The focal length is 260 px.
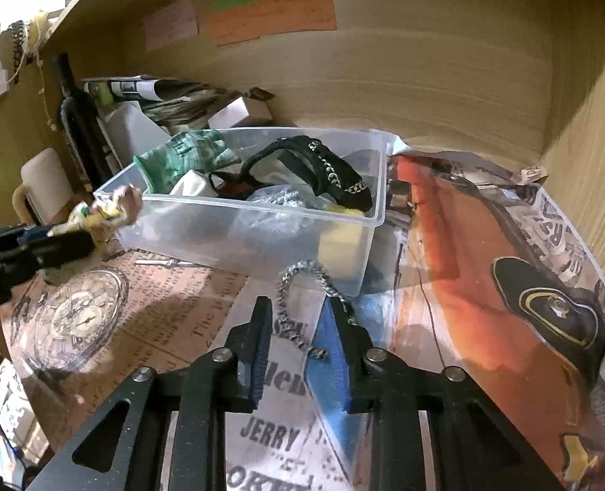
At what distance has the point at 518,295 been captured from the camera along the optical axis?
16.4cm

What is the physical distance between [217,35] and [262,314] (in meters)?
0.444

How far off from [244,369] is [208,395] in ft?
0.055

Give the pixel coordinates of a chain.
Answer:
(282, 302)

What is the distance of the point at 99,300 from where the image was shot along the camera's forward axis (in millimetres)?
193

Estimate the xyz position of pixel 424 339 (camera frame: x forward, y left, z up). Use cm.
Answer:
(15.1, -8.0, -6.2)

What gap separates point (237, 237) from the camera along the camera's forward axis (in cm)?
17.9

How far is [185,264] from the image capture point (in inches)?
8.93

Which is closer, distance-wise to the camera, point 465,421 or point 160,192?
point 465,421

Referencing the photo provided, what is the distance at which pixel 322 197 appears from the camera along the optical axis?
0.202 meters

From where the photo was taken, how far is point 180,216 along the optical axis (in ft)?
0.597

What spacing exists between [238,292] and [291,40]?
0.347 metres

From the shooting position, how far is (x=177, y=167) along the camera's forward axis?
0.773 feet

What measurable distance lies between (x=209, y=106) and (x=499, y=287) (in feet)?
1.423

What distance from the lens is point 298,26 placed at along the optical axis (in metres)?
0.274

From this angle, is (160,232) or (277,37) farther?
(277,37)

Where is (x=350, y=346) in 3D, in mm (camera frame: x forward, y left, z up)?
(85, -17, -35)

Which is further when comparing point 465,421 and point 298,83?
point 298,83
